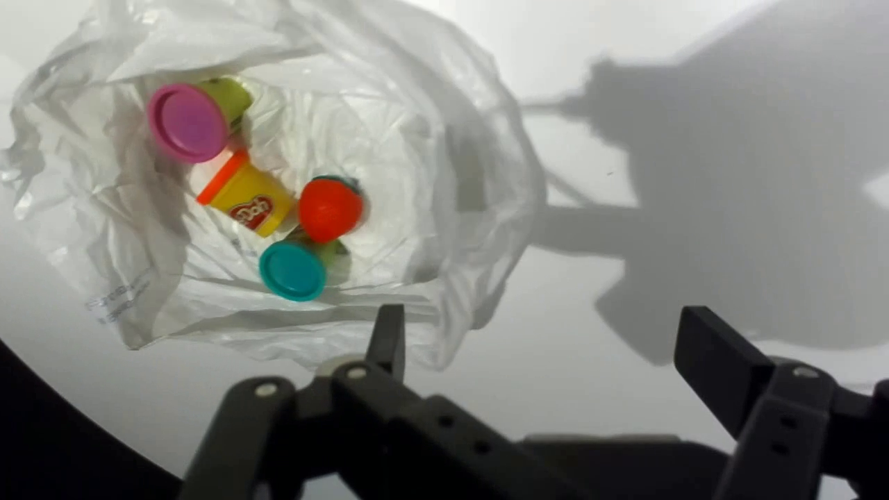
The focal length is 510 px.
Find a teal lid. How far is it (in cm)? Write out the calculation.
Pixel: (292, 271)
Edges: (259, 271), (326, 271)
Apparent size = 326 - 259 = 67 px
True size ~ 5.2 cm
Distance from the camera = focal length * true size / apparent size = 510 * 5.2 / 67 = 39.6 cm
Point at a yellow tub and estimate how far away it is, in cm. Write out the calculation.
Pixel: (260, 189)
Edges: (231, 218), (269, 175)
Apparent size = sqrt((269 - 231)**2 + (218 - 175)**2) = 57 px
True size ~ 4.2 cm
Distance from the camera = focal length * true size / apparent size = 510 * 4.2 / 57 = 37.6 cm
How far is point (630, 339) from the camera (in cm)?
42.9
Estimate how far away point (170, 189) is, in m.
0.404
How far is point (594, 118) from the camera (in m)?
0.343
